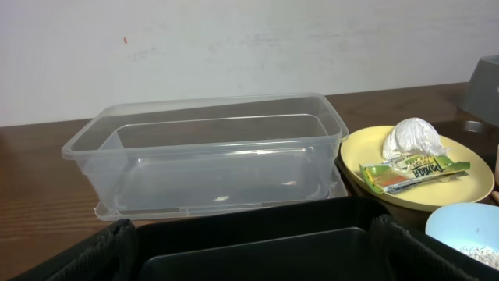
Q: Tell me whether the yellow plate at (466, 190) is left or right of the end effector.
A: right
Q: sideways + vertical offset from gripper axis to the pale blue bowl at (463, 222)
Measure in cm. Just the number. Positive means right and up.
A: 20.8, -10.7
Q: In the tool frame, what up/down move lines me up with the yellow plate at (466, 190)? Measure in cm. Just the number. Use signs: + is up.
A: -12.1
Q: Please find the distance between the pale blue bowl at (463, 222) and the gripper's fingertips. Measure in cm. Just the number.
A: 26.0
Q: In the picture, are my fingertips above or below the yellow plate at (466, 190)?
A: below
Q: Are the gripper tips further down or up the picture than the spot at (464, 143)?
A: down
